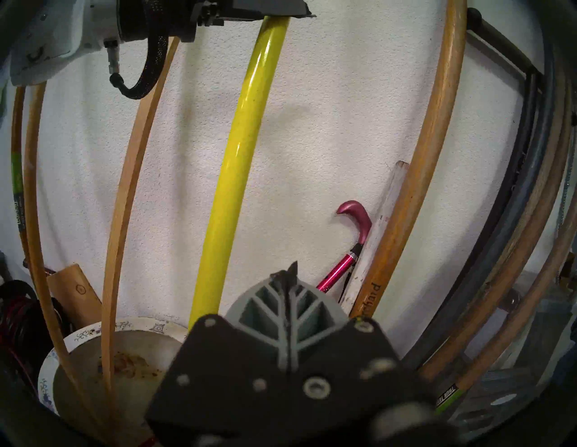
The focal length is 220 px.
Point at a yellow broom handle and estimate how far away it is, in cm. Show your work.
Position in the image: (239, 151)
Endpoints: (221, 169), (247, 176)
Size in the image = √((247 - 221)² + (176 - 169)²) = 27 px
Physical size ≈ 2.1 cm
Distance from the camera = focal length · physical size / size in the image = 220 · 2.1 / 27 = 17.1 cm
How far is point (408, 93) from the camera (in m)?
0.315
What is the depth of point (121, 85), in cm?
16.7
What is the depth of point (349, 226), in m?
0.384
